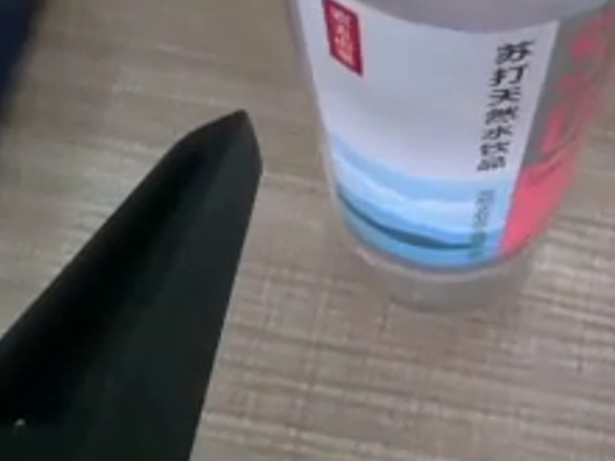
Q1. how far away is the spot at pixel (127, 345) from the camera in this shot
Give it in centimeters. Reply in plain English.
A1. Roughly 8.9cm.

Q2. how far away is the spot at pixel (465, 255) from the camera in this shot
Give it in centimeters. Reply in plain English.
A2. Roughly 19.4cm.

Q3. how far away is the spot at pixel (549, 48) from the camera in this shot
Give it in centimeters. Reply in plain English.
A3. Roughly 11.4cm.

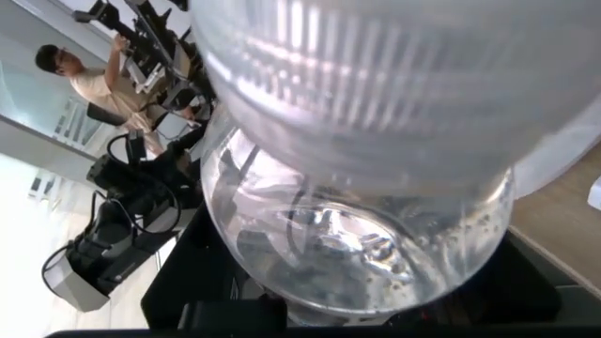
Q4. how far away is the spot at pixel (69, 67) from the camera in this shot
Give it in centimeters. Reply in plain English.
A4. Roughly 210.5cm.

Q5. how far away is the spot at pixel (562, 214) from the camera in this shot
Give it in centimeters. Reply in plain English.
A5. Roughly 44.5cm.

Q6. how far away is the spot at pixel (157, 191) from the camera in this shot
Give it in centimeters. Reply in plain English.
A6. Roughly 52.9cm.

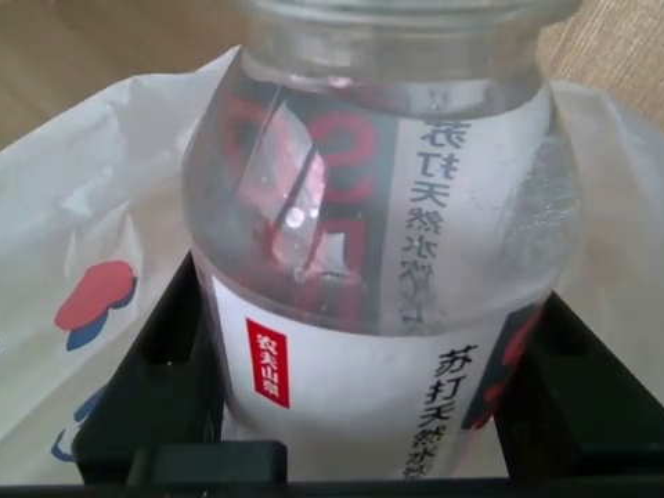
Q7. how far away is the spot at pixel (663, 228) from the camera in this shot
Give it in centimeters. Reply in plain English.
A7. Roughly 12.5cm.

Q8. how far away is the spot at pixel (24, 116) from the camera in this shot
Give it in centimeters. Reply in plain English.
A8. Roughly 29.7cm.

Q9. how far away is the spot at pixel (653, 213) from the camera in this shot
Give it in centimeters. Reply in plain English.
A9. Roughly 12.7cm.

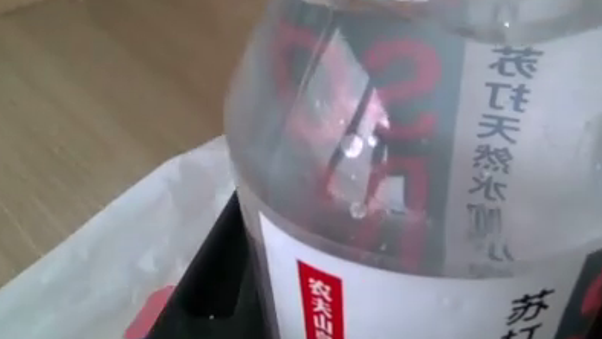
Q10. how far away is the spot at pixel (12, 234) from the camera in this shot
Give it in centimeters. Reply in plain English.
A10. Roughly 32.4cm.

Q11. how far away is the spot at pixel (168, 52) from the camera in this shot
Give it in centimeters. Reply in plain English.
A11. Roughly 44.6cm.

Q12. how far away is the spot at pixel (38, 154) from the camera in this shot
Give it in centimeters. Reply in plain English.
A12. Roughly 37.0cm.

